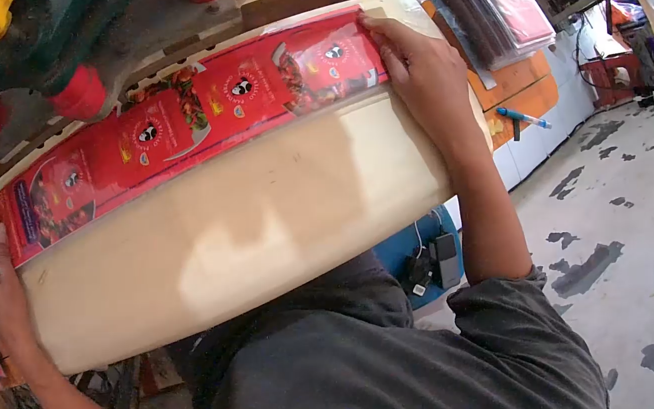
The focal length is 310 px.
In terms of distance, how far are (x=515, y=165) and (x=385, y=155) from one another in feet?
4.579

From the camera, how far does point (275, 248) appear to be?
299mm

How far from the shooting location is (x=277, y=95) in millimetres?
286

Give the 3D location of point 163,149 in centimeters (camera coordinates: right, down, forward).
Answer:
(-15.8, -5.3, 26.5)

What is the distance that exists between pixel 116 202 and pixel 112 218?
0.059 ft

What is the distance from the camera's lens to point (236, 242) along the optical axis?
0.947 ft

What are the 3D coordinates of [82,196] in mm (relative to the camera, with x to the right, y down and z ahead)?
(-254, -6, 246)

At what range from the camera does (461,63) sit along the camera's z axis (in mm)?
282

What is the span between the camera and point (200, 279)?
28.2 centimetres

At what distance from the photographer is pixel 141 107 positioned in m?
0.262

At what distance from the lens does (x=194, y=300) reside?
0.282m

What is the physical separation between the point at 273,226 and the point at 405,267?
1.509 feet

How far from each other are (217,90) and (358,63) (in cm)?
15.0

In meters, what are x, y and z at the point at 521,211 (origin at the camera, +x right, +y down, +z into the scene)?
(0.770, 0.034, 1.035)

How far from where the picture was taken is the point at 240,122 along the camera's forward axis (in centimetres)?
27.9

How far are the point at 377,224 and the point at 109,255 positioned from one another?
288 mm

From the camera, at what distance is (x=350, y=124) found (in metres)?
0.305
